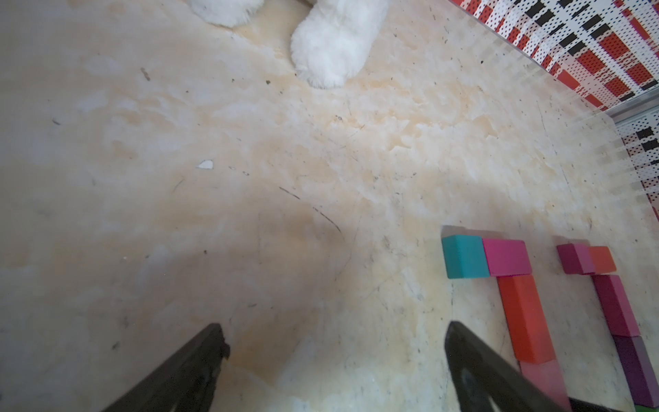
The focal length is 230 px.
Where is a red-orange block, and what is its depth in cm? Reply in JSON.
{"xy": [520, 298], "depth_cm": 18.7}
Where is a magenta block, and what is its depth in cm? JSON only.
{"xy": [506, 255], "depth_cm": 19.4}
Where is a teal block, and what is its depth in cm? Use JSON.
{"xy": [465, 259], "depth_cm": 17.2}
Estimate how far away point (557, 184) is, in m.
0.31
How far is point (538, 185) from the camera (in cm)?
28.6
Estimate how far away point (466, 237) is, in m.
0.18
